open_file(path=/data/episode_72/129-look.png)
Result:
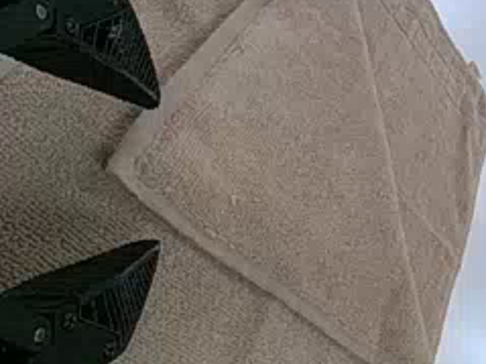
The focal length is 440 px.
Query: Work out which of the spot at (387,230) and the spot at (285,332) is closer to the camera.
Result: The spot at (285,332)
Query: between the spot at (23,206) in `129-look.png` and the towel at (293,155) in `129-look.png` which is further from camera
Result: The towel at (293,155) in `129-look.png`
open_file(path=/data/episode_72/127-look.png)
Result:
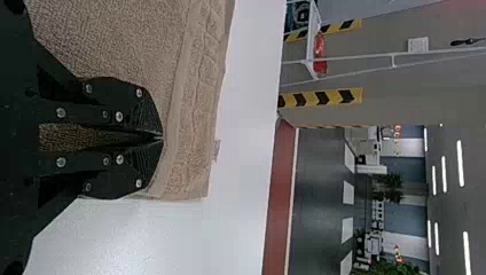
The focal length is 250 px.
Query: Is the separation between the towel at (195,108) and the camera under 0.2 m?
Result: No
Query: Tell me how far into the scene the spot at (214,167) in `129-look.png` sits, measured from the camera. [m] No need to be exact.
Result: 0.24 m
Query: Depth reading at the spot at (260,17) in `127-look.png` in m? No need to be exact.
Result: 0.39 m
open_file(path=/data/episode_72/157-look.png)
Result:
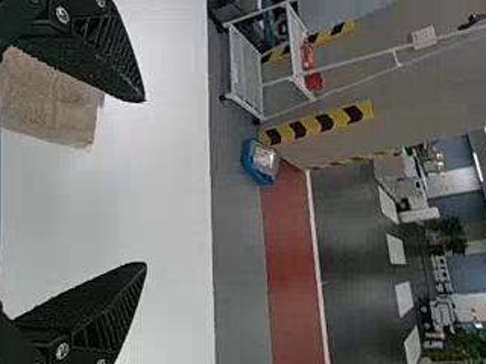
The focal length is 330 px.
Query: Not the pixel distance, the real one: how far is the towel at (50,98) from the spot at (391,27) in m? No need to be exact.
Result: 2.19 m
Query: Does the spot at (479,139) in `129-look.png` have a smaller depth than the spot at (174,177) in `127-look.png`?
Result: No
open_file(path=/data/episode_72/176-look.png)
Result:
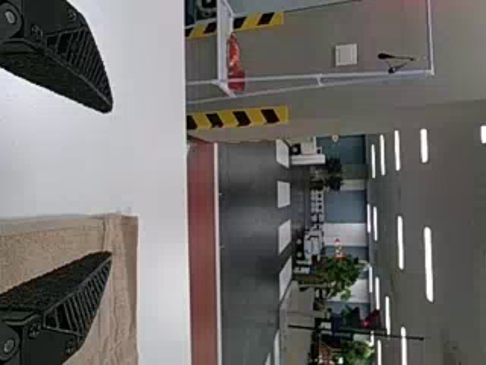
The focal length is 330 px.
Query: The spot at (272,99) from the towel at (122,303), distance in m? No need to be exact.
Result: 1.87 m
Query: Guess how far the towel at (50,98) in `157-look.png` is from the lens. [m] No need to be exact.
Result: 0.28 m
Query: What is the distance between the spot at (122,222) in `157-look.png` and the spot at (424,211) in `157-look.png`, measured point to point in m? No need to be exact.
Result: 8.99 m
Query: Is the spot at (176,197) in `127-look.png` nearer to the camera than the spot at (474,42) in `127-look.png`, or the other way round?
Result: The spot at (176,197) in `127-look.png`
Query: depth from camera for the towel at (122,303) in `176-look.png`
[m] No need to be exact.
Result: 0.39 m
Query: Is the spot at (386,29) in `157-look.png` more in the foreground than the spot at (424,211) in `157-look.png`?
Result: Yes
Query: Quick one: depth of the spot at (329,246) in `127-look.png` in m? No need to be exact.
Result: 4.63 m
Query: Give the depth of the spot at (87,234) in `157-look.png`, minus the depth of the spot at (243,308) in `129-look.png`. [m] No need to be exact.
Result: 0.06 m
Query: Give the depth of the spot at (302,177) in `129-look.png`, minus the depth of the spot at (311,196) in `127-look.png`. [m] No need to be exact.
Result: -3.32 m
